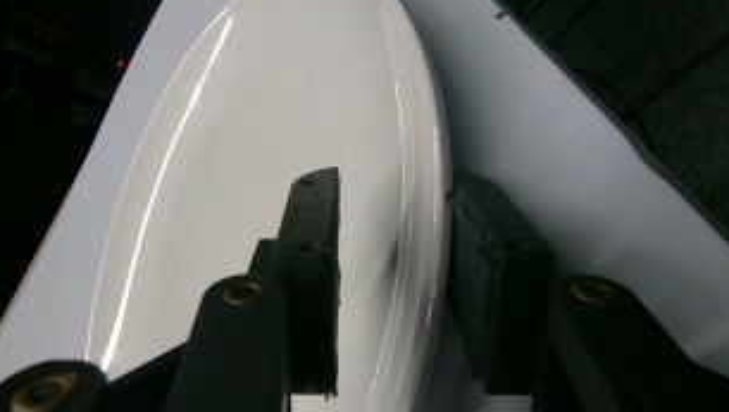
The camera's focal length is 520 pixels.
camera range to the spot at (646, 158) = 9.3 cm
sensor-to-spot at (389, 13) distance = 12.1 cm
the spot at (77, 372) depth estimate = 6.0 cm
range the spot at (646, 158) to the spot at (613, 82) = 85.7 cm
the spot at (432, 113) depth value = 9.4 cm
the spot at (720, 98) depth (from camera) = 72.6 cm
